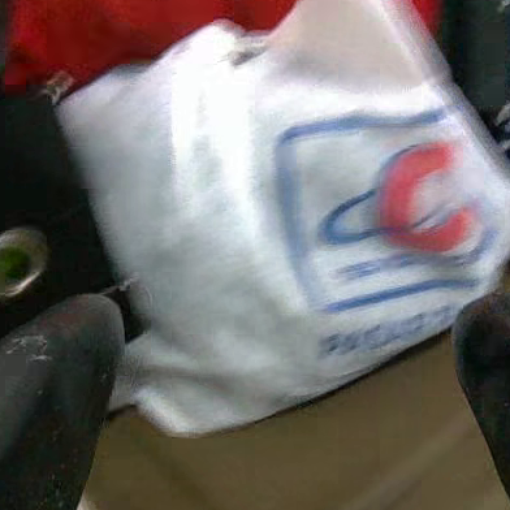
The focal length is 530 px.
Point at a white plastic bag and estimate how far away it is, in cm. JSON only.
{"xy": [345, 215], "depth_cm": 27.6}
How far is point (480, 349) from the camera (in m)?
0.09
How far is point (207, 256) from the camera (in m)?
0.26
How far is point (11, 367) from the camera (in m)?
0.07
